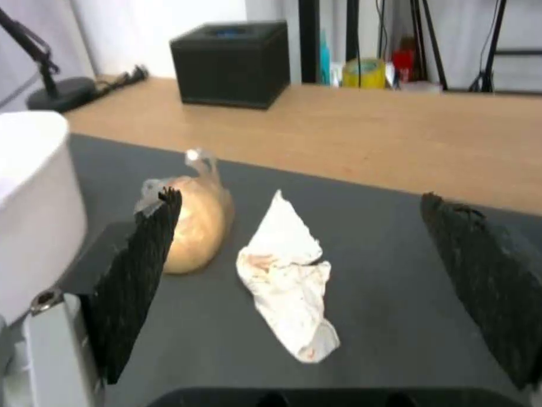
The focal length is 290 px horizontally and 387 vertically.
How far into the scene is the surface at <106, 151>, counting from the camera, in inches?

19.2 inches

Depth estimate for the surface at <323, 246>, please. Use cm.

28.2 centimeters

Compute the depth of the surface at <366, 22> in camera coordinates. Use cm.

152.5 centimeters

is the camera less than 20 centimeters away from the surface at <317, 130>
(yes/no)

no

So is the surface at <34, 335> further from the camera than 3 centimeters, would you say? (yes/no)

yes

